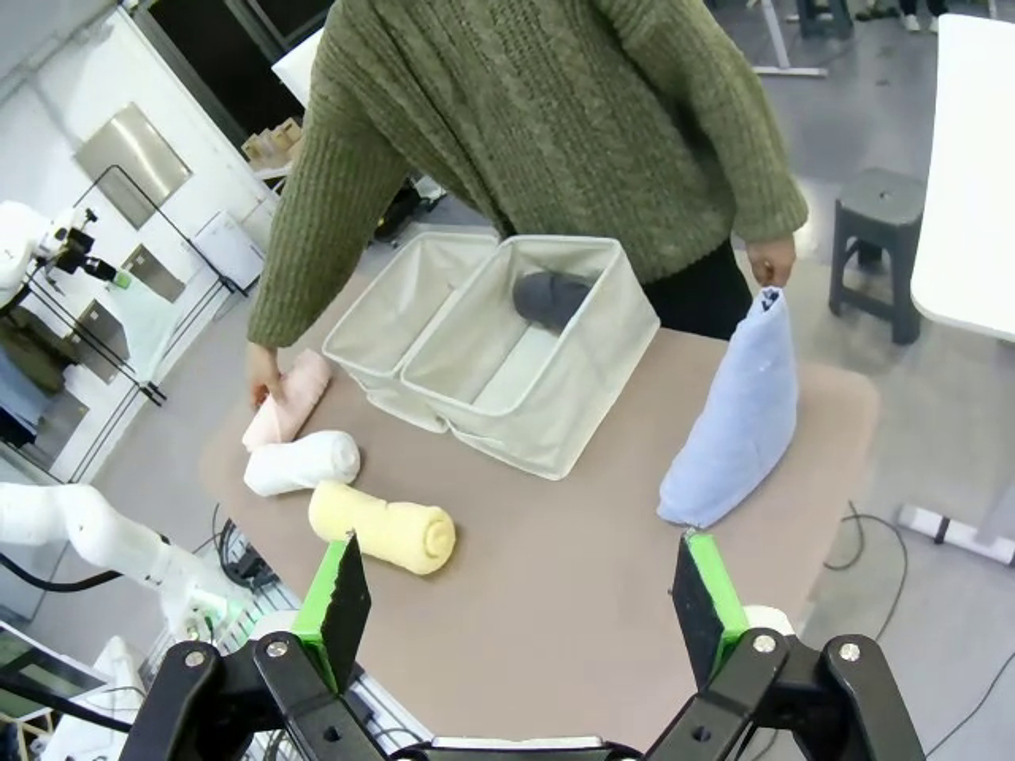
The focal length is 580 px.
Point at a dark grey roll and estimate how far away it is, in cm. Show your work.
Pixel: (554, 292)
Opposite edges: (538, 323), (559, 272)
Apparent size = √((559 − 538)² + (323 − 272)²) = 55 px
Physical size ≈ 8.1 cm
Depth = focal length × physical size / apparent size = 580 × 8.1 / 55 = 85.4 cm
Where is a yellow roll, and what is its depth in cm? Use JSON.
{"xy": [383, 528], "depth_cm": 69.7}
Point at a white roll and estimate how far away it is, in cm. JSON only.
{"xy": [303, 463], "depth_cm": 85.1}
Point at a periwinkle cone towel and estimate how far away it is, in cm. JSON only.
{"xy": [733, 419], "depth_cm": 52.7}
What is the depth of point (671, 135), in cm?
65.0
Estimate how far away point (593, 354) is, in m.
0.687
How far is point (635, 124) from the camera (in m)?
0.641
